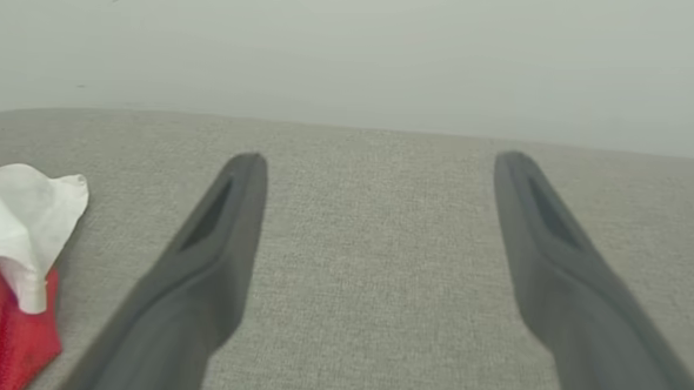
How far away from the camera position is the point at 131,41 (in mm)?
678

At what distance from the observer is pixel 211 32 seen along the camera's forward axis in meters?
0.655

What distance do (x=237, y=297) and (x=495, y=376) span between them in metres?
0.207

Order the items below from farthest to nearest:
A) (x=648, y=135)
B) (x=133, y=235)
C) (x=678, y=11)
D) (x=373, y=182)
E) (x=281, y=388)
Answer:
(x=648, y=135)
(x=678, y=11)
(x=373, y=182)
(x=133, y=235)
(x=281, y=388)

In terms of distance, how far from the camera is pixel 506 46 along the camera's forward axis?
0.611 metres

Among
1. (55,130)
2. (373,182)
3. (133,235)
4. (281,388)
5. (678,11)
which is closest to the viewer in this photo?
(281,388)

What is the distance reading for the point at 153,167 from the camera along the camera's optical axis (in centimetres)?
42.3

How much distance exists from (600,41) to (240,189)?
603 mm

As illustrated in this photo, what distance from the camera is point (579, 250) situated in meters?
0.079

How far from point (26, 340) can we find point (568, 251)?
26.2 centimetres

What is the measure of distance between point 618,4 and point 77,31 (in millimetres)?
613

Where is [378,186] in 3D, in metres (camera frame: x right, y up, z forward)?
(0.021, 0.007, 0.400)

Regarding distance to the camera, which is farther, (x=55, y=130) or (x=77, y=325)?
(x=55, y=130)

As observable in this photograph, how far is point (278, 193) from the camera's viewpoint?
390 millimetres

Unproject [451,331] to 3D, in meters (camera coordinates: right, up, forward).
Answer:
(0.051, -0.067, 0.287)

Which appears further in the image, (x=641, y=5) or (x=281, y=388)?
(x=641, y=5)

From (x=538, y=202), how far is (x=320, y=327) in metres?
0.215

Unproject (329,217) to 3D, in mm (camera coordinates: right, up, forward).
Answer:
(-11, -13, 365)

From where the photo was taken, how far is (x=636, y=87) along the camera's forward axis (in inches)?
24.28

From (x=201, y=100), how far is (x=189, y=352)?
0.661 meters

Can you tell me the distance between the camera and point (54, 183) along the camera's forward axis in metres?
0.373

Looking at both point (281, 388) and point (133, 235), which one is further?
point (133, 235)

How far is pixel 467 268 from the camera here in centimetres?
32.4
